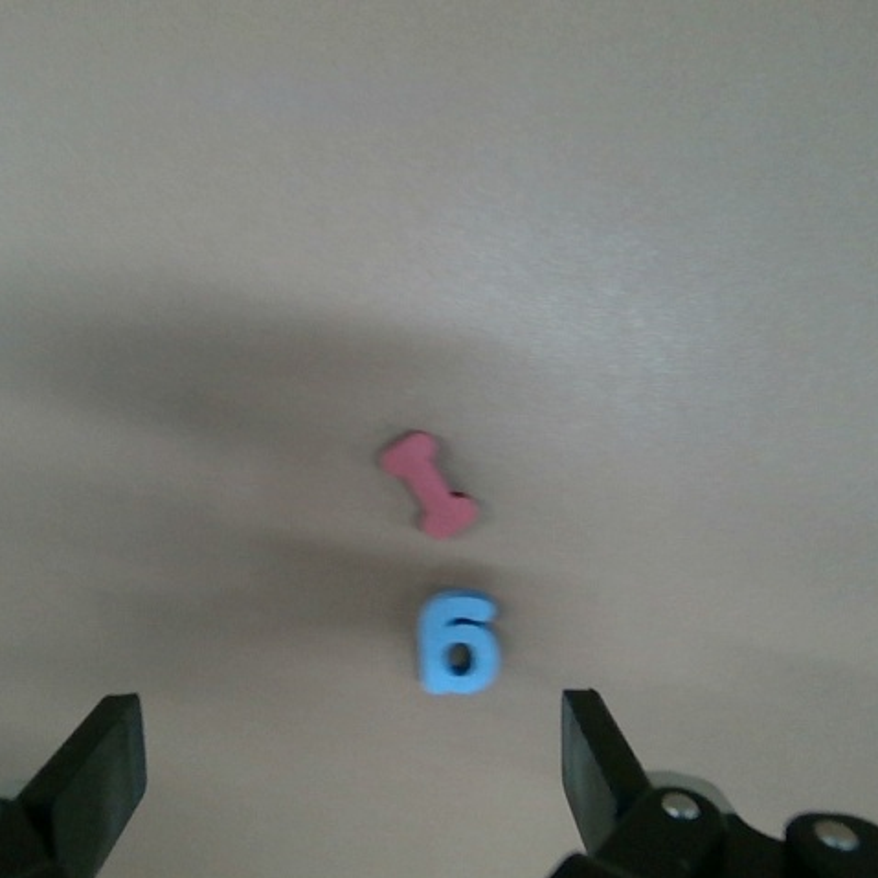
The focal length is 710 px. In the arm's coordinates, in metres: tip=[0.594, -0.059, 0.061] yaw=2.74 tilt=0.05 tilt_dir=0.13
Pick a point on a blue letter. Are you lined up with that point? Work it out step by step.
Blue letter: pixel (460, 647)
Going straight down, the gripper lands at: (373, 599)
Error right in the image ≈ 0.028 m
Error up in the image ≈ -0.017 m
Image right, in the arm's axes = (cos(yaw), sin(yaw)) = (cos(2.74), sin(2.74)) = (-0.920, 0.391)
Image up, in the arm's axes = (-sin(yaw), cos(yaw)) = (-0.391, -0.920)
Move = error right × image right + error up × image up = 0.028 × (-0.920, 0.391) + (-0.017) × (-0.391, -0.920) = (-0.019, 0.027) m
Goal = tip + move = (0.594, -0.059) + (-0.019, 0.027) = (0.575, -0.032) m
Length of the move = √((-0.019)² + 0.027²) = 0.033 m
Lined up (within 0.02 m)? 0.033 ≥ 0.02, so no
